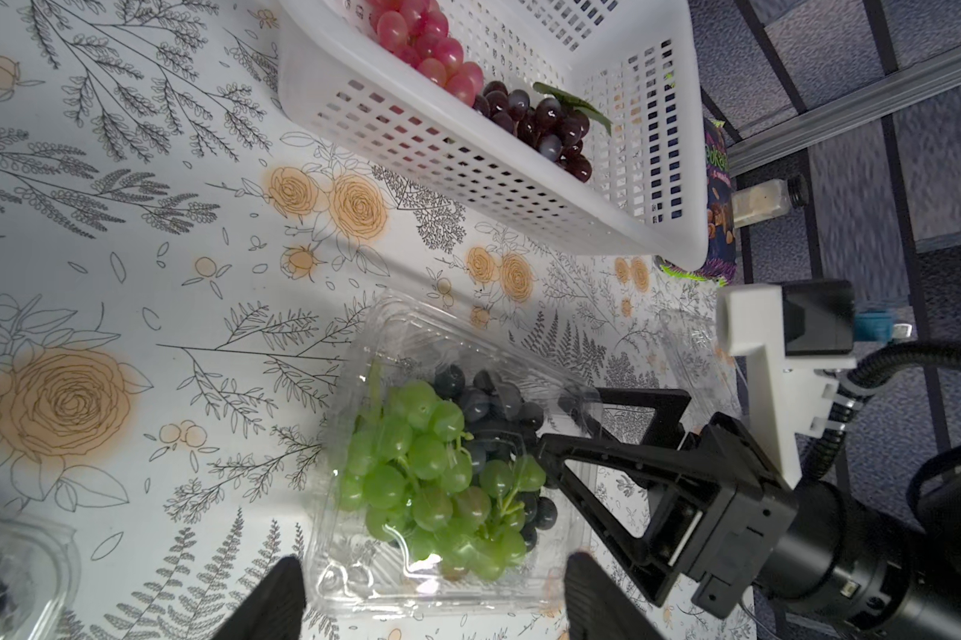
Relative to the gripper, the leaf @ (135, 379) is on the left.
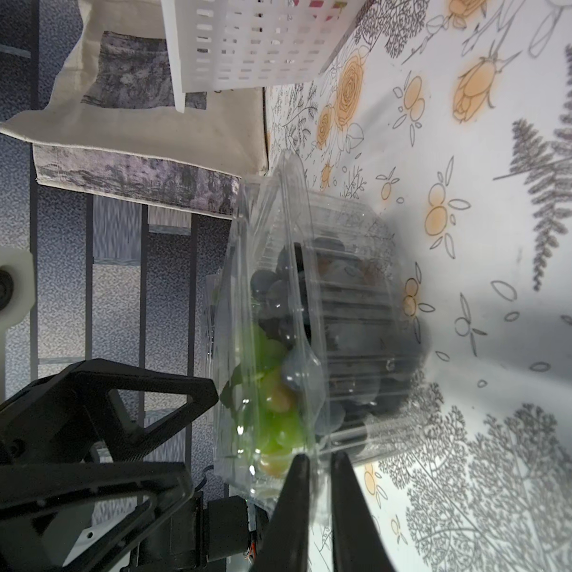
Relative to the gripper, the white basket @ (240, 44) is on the left.
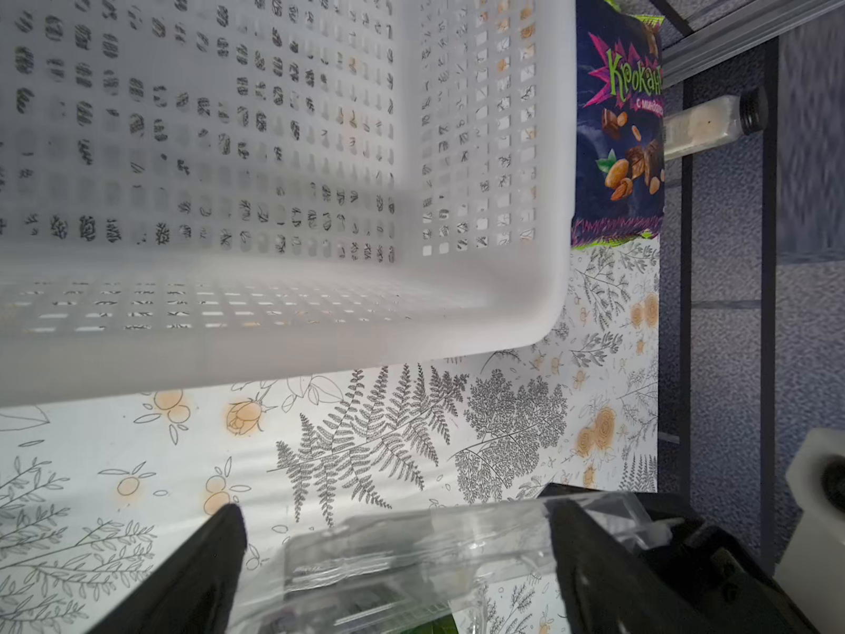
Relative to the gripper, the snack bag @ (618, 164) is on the right.
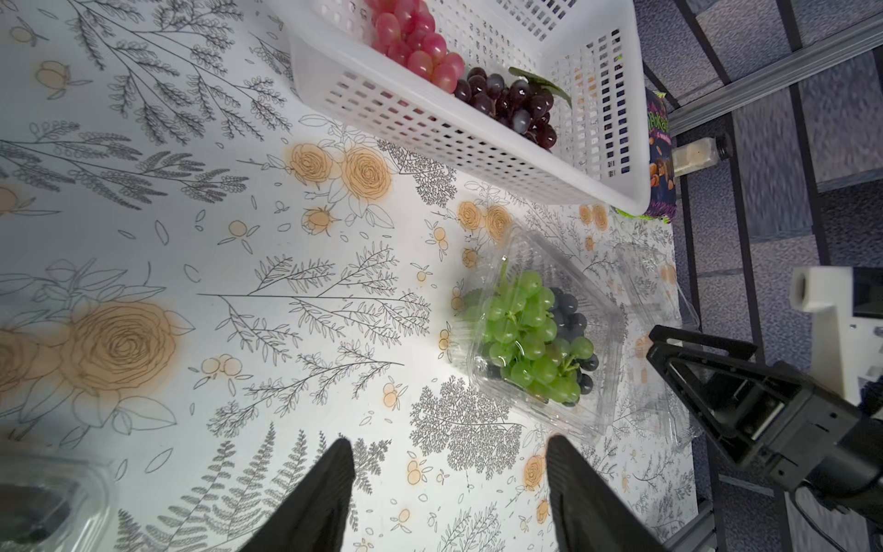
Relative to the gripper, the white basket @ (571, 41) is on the right.
